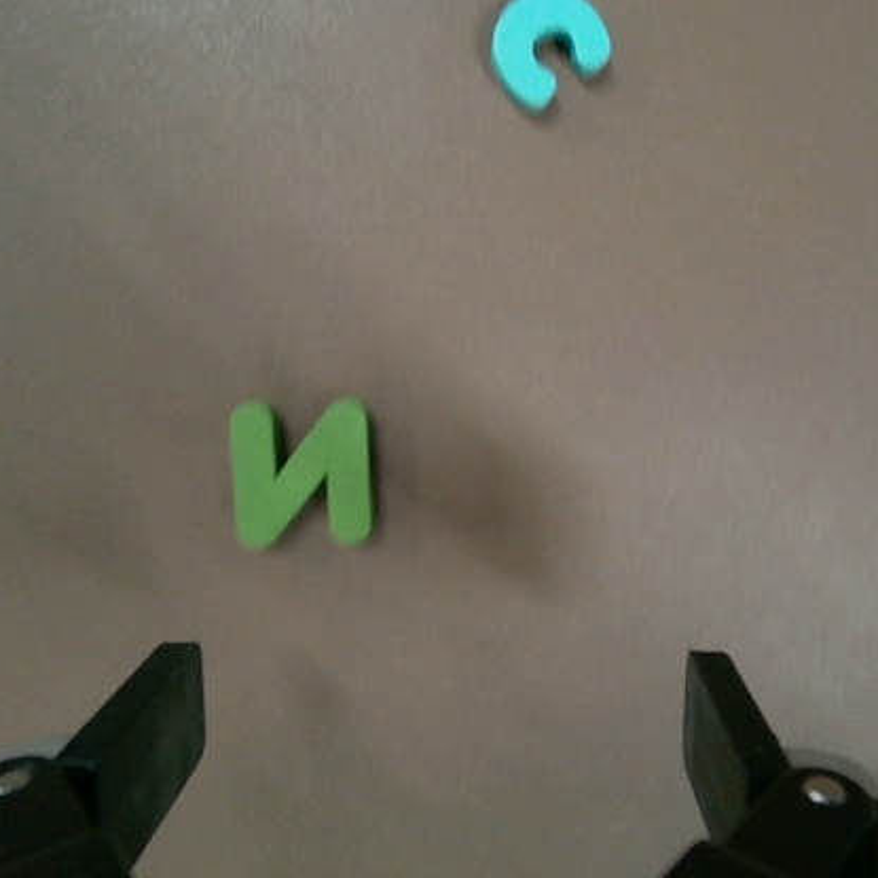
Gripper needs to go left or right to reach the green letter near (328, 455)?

left

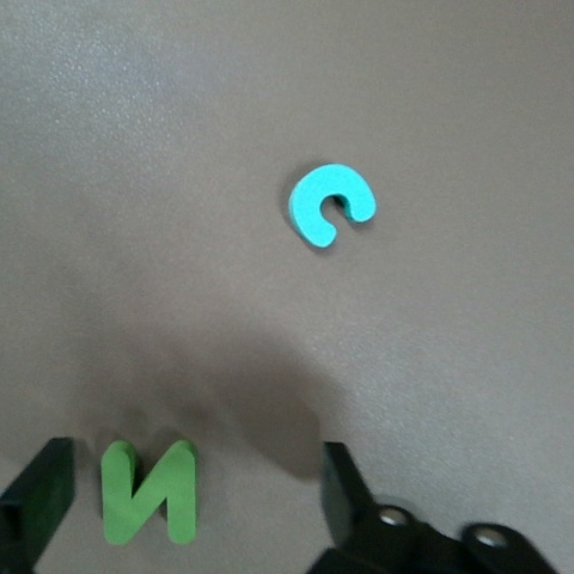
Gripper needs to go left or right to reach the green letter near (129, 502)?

left

